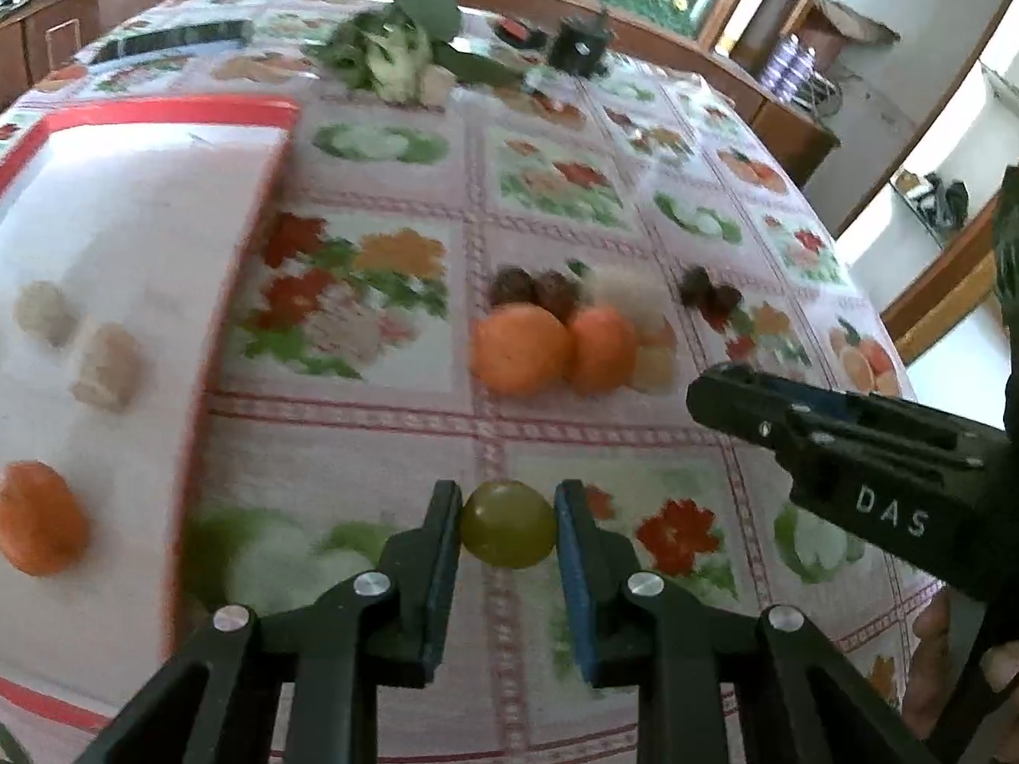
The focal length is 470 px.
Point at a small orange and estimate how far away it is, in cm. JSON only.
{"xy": [519, 347], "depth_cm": 16.8}
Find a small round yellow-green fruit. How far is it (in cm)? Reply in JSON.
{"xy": [506, 516], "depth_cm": 11.1}
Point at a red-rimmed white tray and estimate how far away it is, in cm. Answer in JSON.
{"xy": [137, 203], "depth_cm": 17.8}
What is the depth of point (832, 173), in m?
1.239
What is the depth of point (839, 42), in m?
1.004
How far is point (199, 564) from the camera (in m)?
0.117
